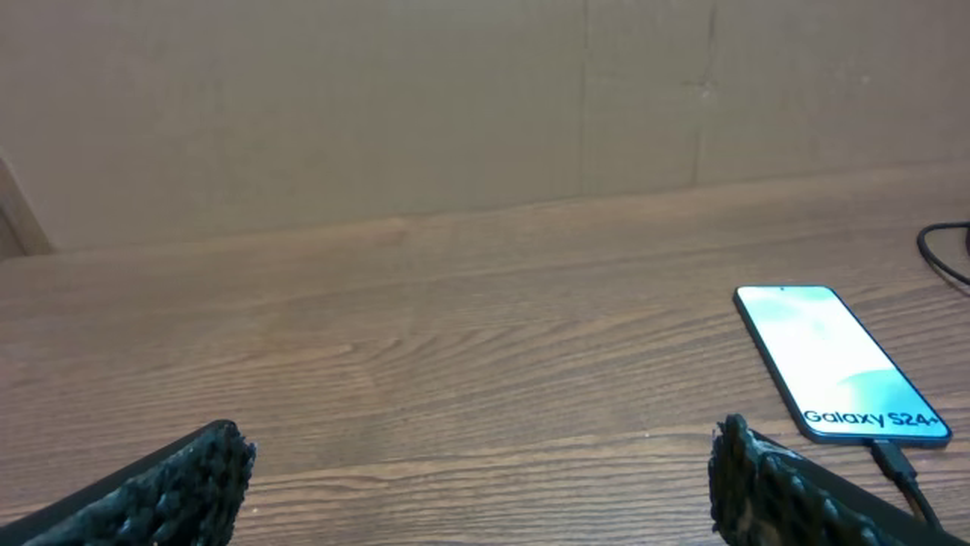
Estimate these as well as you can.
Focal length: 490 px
Work out how far left or right the phone is from the claw. -> Probably 9.1 inches right.
What is the forward (approach-axis) distance from the jaw tips to the phone? -> That'd be 6.6 inches.
